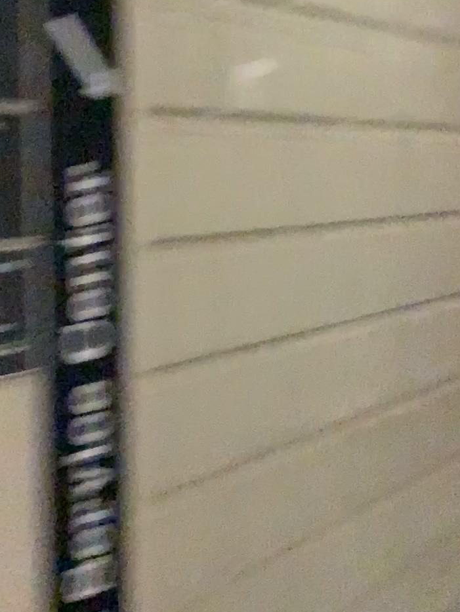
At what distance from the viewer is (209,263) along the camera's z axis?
235cm

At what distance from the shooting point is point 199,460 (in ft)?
7.82

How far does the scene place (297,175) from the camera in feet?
8.63

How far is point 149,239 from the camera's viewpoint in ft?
7.11

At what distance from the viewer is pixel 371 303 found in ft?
9.83

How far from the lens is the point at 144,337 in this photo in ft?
7.11

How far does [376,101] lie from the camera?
2.94 m

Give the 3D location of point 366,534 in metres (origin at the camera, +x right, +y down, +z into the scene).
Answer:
(0.39, 0.66, 3.09)

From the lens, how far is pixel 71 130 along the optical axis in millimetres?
1738

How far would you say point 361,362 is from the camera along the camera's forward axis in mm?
2975
